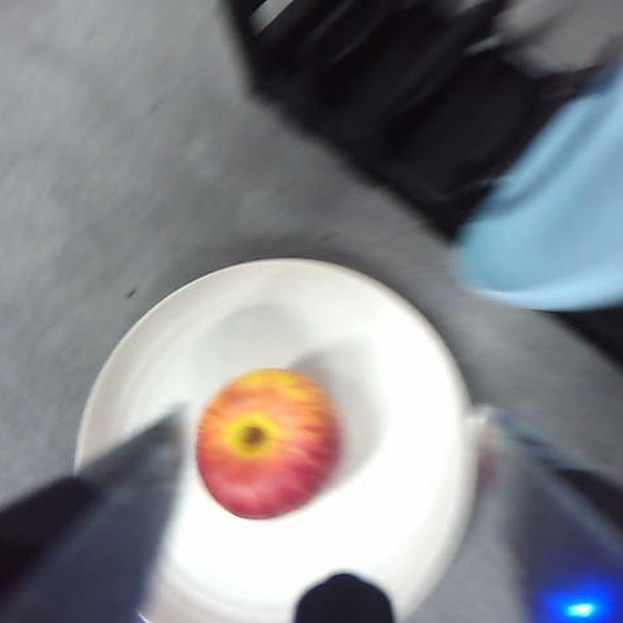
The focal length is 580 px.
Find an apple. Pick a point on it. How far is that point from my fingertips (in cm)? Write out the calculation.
Where the fingertips would meet: pixel (334, 422), depth ~ 13.4 cm
Apple: pixel (268, 435), depth ~ 25.9 cm
Forward = object depth - fingertip depth = 25.9 - 13.4 = 12.5 cm
Right of the fingertips ~ -3.0 cm
Down from the fingertips ~ 3.0 cm
Total distance = sqrt(forward**2 + right**2 + down**2) = sqrt(12.5**2 + (-3.0)**2 + 3.0**2) = 13.2 cm
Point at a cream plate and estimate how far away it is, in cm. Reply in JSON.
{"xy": [390, 515], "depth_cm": 30.6}
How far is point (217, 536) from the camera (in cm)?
31.1
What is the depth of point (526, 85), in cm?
34.5
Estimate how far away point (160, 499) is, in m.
0.112
